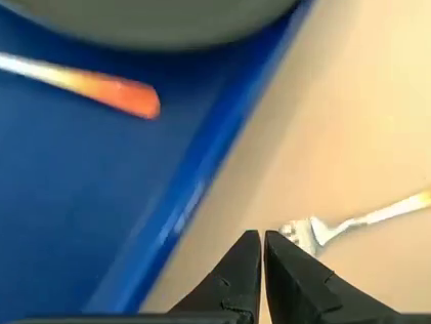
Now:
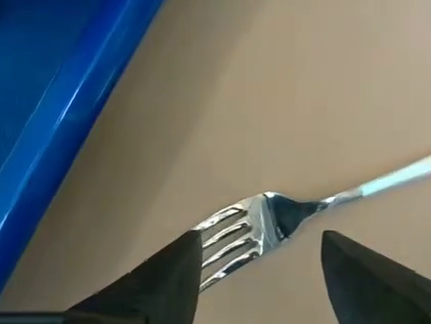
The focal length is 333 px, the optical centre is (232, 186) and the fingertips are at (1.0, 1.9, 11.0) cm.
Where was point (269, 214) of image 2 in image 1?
[310, 232]
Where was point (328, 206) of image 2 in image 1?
[346, 229]
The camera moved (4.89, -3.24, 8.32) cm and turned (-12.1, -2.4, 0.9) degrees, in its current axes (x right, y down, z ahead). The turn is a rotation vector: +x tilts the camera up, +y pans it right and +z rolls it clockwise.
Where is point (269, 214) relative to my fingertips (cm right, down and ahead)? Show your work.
In image 1: (310, 232)
Lens distortion: small
Corrected for the turn = (310, 232) rotated by (12.1, 2.4, -0.9) degrees = (325, 160)
Parallax in x = 325 − 269 = 56 px
Pixels from centre = 325 − 232 = 93 px
Depth = (focal length × move right − pixels from centre × move ahead) ÷ parallax = (333 × 4.89 − 93 × 8.32) ÷ 56 = (1628.37 − 773.76) ÷ 56 = 854.61 ÷ 56 = 15.3 cm
Right of the camera = (x − centre x) × depth ÷ focal length = (269 − 232) × 15.3 ÷ 333 = 1.7 cm
Down from the camera = (y − centre y) × depth ÷ focal length = (214 − 186) × 15.3 ÷ 333 = 1.3 cm
From the fingertips = (right, down, depth) − fingertips = (1.7, 1.3, 15.3) − (1.0, 1.9, 11.0) = (0.7, -0.6, 4.3) cm
Between the fingers? no
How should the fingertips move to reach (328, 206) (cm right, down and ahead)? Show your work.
In image 1: (346, 229)
Lens distortion: small
Corrected for the turn = (346, 229) rotated by (12.1, 2.4, -0.9) degrees = (361, 157)
Parallax in y = 157 − 206 = -49 px
Pixels from centre = 157 − 186 = -29 px
Depth = (focal length × move down − pixels from centre × move ahead) ÷ parallax = (333 × (-3.24) − (-29) × 8.32) ÷ (-49) = (-1078.92 − (-241.28)) ÷ (-49) = -837.64 ÷ (-49) = 17.1 cm
Right of the camera = (x − centre x) × depth ÷ focal length = (328 − 232) × 17.1 ÷ 333 = 4.9 cm
Down from the camera = (y − centre y) × depth ÷ focal length = (206 − 186) × 17.1 ÷ 333 = 1.0 cm
From the fingertips = (right, down, depth) − fingertips = (4.9, 1.0, 17.1) − (1.0, 1.9, 11.0) = (3.9, -0.9, 6.1) cm
Between the fingers? no
